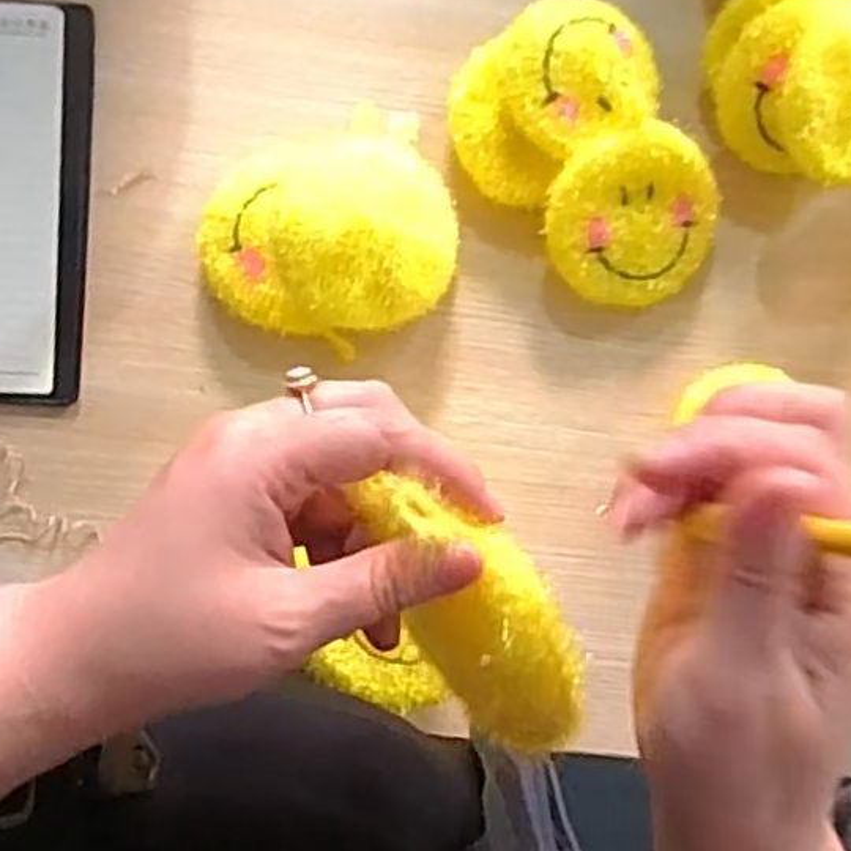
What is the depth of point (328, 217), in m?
0.576
